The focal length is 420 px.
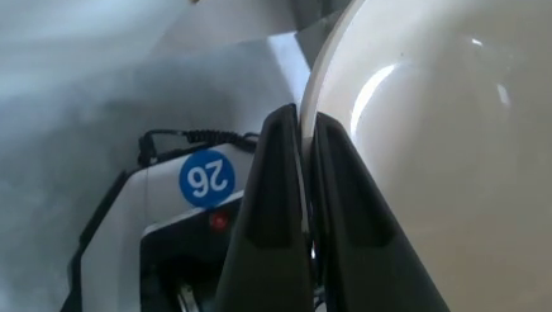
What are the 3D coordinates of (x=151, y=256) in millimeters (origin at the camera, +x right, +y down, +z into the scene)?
(-181, 146, 600)

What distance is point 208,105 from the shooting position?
91.9 centimetres

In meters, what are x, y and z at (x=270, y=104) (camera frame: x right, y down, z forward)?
(-0.014, -0.124, 0.996)

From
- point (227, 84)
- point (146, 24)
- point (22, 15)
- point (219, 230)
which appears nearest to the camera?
point (22, 15)

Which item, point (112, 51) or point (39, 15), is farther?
point (112, 51)

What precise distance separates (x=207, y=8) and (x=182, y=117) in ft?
0.775

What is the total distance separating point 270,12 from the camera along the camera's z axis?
846 millimetres

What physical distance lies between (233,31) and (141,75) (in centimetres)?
21.1

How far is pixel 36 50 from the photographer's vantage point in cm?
43.1

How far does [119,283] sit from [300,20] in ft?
1.987

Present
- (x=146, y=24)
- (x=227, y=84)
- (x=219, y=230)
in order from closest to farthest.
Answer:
(x=146, y=24)
(x=219, y=230)
(x=227, y=84)

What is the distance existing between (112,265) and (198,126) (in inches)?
15.05

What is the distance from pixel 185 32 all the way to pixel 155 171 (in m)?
0.282

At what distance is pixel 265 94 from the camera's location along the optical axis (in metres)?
0.992

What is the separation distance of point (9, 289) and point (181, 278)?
0.351m

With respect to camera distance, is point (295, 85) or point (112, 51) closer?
point (112, 51)

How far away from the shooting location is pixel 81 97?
0.784 metres

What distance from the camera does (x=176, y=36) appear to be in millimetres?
745

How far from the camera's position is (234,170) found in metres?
0.691

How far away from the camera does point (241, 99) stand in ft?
3.144

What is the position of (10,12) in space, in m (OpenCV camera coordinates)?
(-0.199, -0.108, 0.301)

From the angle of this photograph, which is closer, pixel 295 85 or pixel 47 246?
pixel 47 246

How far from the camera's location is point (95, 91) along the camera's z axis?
0.796m
